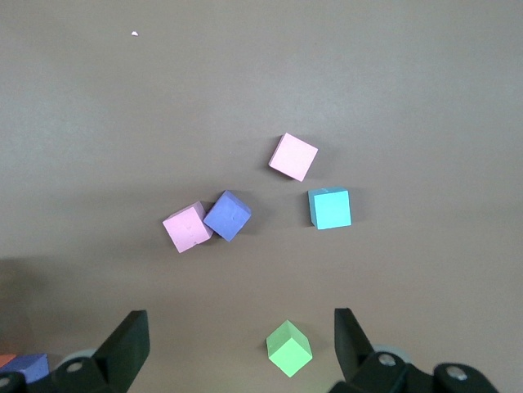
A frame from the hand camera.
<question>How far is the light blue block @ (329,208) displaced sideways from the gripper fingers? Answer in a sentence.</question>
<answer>Compared with the fingertips, the light blue block @ (329,208) sits off to the side by 12.6 cm to the right.</answer>
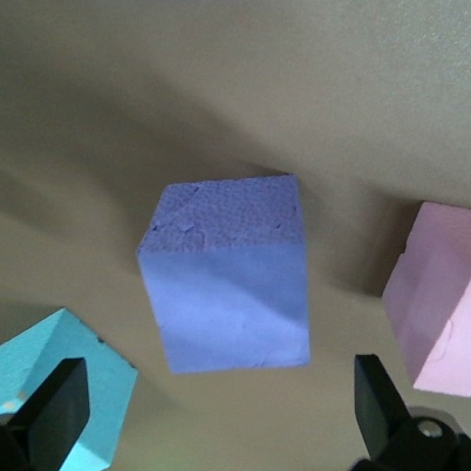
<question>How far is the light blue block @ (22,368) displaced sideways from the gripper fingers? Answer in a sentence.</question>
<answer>Compared with the fingertips, the light blue block @ (22,368) sits off to the side by 10.0 cm to the left.</answer>
